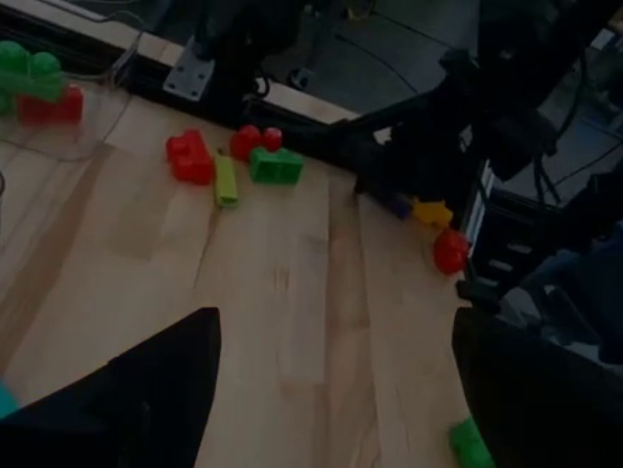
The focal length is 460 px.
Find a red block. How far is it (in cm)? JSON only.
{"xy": [188, 151], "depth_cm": 51.9}
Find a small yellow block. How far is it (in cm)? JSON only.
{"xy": [432, 213], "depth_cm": 64.3}
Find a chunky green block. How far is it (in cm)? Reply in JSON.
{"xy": [275, 167], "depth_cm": 56.5}
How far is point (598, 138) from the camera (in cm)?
421.3
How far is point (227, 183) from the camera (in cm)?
52.1
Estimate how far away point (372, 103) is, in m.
2.935
